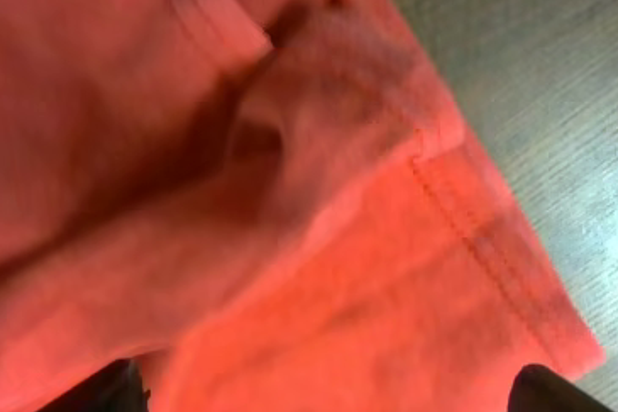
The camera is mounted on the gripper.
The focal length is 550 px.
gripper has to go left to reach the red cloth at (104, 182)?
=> Yes.
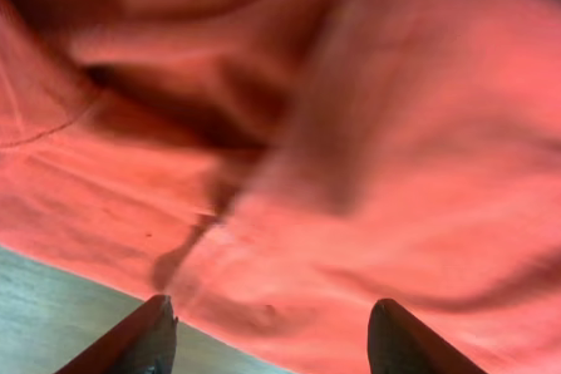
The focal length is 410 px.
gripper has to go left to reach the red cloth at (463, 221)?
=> No.
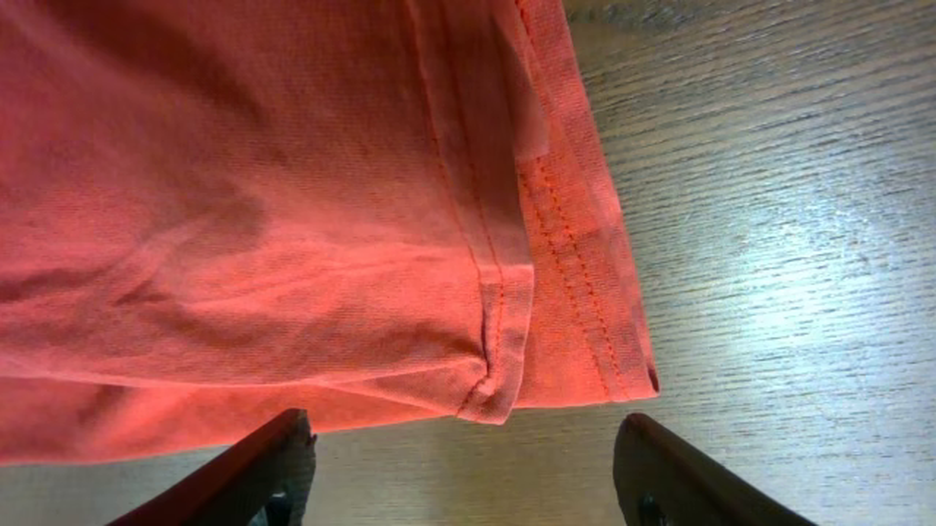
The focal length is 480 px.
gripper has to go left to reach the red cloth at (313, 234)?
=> Yes.
